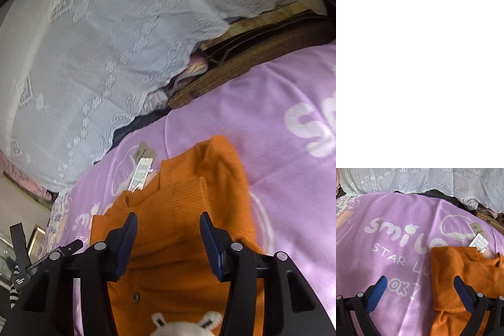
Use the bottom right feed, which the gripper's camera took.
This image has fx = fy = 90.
Prompt: Which is nearer in depth, the purple blanket near [379, 262] or the spot at [419, 228]?
Response: The purple blanket near [379, 262]

Prompt: Which is nearer in depth, the spot at [415, 181] or the orange knitted cardigan near [470, 276]?
Response: The orange knitted cardigan near [470, 276]

Prompt: Which is nearer in depth, the spot at [490, 285] or the spot at [417, 220]?
Response: The spot at [490, 285]

Prompt: Which is nearer in depth, the spot at [428, 217] or the spot at [371, 276]?
Response: The spot at [371, 276]

Prompt: I want to know how far the spot at [423, 189] is from the camera. Give it in m. No need to be exact.
Response: ~0.39 m

Prompt: Checking: how far is the orange knitted cardigan near [470, 276] from the purple blanket near [379, 262], in m? No need to be exact.
Response: ~0.19 m

Prompt: What's the 3D distance the spot at [419, 228] to the spot at [423, 189], in m? No need to be exact.
Response: ~0.32 m

Prompt: What's the distance between the spot at [490, 285] and the spot at [371, 276], in m? No need to be exact.
Response: ~0.25 m

